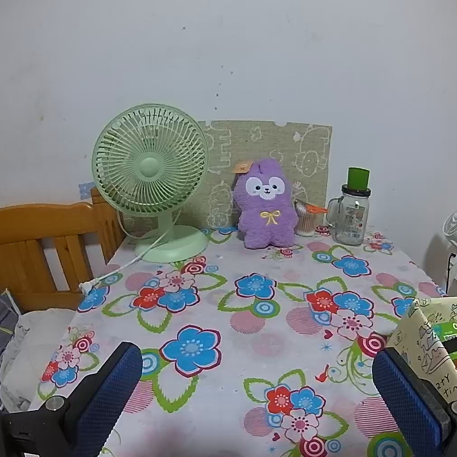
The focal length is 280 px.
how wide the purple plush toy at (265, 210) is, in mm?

About 117 mm

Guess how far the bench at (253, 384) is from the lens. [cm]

About 31.1 cm

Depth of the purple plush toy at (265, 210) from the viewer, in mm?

About 606 mm

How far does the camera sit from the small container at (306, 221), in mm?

About 677 mm

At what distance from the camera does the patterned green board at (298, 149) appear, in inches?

About 26.3 in

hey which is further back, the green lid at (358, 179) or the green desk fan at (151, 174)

The green lid

